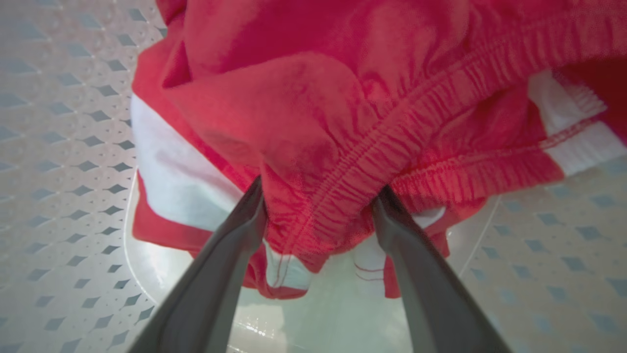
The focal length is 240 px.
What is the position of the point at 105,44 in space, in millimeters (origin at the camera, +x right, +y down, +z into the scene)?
(-86, -51, 94)

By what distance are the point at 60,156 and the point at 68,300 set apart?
0.201 feet

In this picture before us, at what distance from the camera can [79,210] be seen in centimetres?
10.2

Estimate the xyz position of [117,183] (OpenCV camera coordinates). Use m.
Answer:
(-0.099, 0.007, 0.118)

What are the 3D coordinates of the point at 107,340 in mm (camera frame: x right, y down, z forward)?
(-94, 78, 103)

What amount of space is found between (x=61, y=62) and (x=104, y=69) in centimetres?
1.7

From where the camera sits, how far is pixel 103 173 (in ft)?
0.36

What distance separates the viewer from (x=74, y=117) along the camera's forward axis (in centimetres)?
9.3

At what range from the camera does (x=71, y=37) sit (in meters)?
0.08

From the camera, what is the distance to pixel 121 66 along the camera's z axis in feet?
0.34

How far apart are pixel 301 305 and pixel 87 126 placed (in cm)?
14.3

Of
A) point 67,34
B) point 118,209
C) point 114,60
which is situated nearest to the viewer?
point 67,34

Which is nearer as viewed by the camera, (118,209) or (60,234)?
(60,234)

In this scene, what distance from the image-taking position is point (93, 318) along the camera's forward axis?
0.334ft

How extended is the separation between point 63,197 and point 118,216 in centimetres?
3.0

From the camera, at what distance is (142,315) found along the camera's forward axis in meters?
0.12

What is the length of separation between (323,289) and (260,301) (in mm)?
39

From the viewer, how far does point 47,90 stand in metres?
0.08

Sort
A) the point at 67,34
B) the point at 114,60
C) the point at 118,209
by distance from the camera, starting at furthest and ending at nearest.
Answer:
the point at 118,209
the point at 114,60
the point at 67,34

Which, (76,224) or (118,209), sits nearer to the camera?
(76,224)

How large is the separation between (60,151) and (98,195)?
28 millimetres

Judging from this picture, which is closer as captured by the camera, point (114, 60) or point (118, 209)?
point (114, 60)

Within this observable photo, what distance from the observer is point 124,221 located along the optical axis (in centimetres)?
12.5
